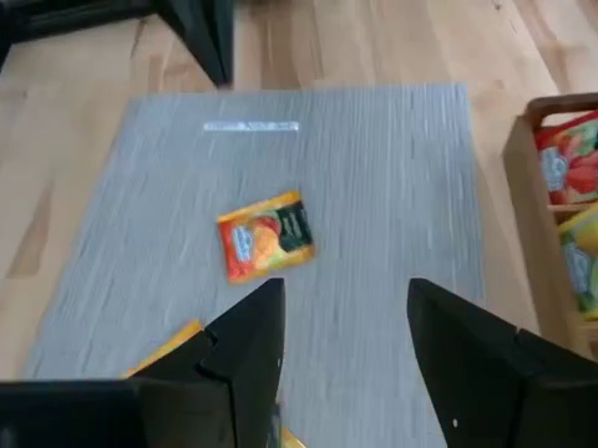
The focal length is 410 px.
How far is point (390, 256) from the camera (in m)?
0.317
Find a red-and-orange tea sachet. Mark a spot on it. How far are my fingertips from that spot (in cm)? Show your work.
Where the fingertips would meet: at (353, 293), depth ~ 10.9 cm
Red-and-orange tea sachet: at (264, 230), depth ~ 34.4 cm
Forward = object depth - fingertip depth = 34.4 - 10.9 = 23.5 cm
Right of the fingertips ~ -5.3 cm
Down from the fingertips ~ -1.3 cm
Distance = sqrt(forward**2 + right**2 + down**2) = sqrt(23.5**2 + (-5.3)**2 + (-1.3)**2) = 24.1 cm
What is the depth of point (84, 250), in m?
0.365
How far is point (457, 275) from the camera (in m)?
0.302
